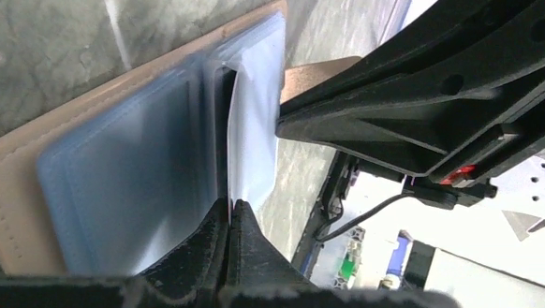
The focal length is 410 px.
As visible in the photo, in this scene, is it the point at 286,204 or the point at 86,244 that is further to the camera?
the point at 286,204

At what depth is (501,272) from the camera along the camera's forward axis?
99.63 inches

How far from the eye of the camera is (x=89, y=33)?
9.8 cm

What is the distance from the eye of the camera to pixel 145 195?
125mm

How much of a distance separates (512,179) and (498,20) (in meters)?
0.299

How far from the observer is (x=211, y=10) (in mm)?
144

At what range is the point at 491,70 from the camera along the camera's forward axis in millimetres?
150

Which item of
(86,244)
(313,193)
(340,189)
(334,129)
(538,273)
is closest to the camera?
(86,244)

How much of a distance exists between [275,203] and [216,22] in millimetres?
164

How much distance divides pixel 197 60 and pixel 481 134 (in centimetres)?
12.7

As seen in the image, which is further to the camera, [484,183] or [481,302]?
[481,302]

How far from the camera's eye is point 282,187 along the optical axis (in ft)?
0.953

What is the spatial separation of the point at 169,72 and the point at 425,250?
2.686 meters

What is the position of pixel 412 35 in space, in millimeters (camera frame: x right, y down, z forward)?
(60, -51, 177)

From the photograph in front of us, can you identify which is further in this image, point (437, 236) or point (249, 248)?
point (437, 236)

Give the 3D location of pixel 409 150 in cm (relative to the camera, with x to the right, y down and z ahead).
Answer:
(6.9, -0.2, 20.9)

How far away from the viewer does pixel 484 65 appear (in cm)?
15.2

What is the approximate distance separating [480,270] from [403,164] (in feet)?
8.963

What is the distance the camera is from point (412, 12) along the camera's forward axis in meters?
0.661

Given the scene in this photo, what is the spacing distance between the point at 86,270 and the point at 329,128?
0.127 meters

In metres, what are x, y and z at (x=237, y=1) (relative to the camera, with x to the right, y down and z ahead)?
(-0.014, -0.060, 0.159)

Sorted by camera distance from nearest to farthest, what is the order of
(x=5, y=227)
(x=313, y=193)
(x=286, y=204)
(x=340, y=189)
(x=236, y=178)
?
(x=5, y=227) < (x=236, y=178) < (x=286, y=204) < (x=313, y=193) < (x=340, y=189)

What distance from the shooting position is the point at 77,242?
10.3cm
